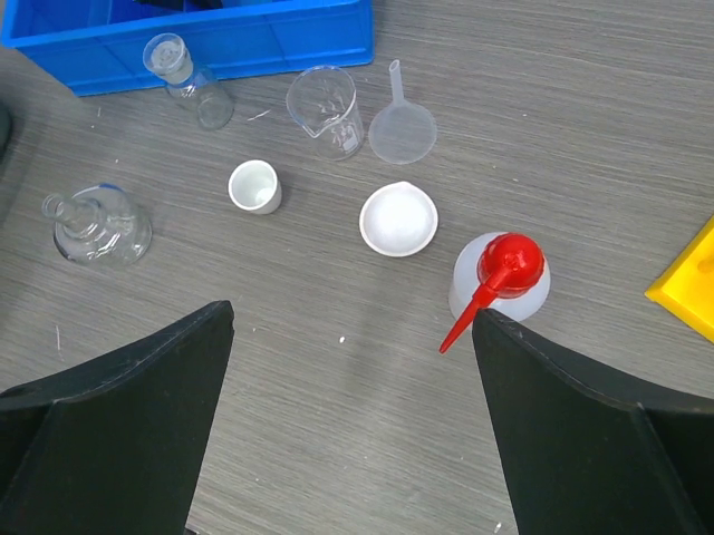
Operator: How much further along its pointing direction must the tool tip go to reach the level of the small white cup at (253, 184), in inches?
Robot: 9.1in
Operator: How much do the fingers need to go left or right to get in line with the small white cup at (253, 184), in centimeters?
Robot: 9.4cm left
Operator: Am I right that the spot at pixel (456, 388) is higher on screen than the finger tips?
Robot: no
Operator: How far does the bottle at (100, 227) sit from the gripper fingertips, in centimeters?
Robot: 31.9cm
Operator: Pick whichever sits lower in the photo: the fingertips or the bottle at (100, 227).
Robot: the fingertips
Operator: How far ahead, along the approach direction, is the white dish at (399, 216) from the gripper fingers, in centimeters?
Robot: 19.5cm
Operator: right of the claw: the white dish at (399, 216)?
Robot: yes
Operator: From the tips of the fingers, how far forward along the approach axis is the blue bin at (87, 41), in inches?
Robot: 12.8in
